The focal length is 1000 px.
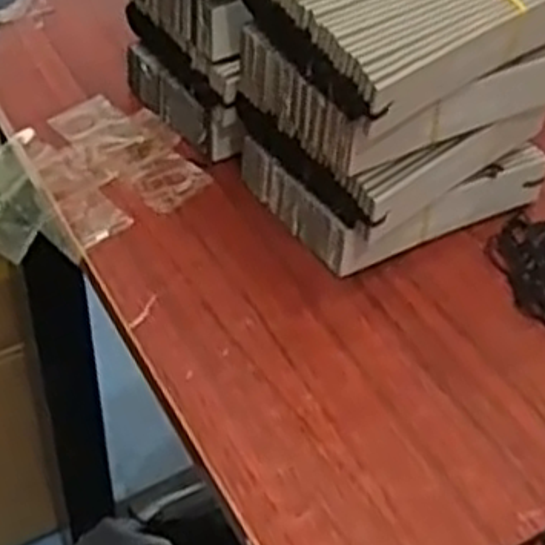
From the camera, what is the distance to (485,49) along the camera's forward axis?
0.43 meters

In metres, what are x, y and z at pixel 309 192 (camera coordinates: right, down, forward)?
(0.018, -0.040, 0.503)

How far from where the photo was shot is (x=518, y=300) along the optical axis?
0.50m

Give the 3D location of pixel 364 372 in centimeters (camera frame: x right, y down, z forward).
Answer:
(4.2, 4.5, 46.9)

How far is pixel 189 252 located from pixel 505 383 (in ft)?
0.55

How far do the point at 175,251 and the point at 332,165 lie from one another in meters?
0.10

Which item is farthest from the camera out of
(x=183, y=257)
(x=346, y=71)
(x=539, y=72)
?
(x=183, y=257)

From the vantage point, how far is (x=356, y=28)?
42.0cm

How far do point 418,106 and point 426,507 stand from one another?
0.17 meters

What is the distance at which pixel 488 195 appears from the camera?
1.716 ft

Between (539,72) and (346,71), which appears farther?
(539,72)

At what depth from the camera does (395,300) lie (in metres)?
0.50

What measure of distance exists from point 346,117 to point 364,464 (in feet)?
0.48

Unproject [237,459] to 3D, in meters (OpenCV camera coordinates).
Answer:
(-0.015, 0.077, 0.434)

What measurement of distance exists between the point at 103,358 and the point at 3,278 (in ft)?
1.25

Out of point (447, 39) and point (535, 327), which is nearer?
point (447, 39)

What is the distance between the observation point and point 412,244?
1.704 ft

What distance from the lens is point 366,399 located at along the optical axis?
18.12 inches

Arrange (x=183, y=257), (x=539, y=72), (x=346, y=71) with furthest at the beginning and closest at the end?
(x=183, y=257) → (x=539, y=72) → (x=346, y=71)

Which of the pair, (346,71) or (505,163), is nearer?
(346,71)

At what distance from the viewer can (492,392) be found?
46.8 cm

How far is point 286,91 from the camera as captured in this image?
46.3cm

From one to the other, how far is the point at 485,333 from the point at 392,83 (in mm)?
146
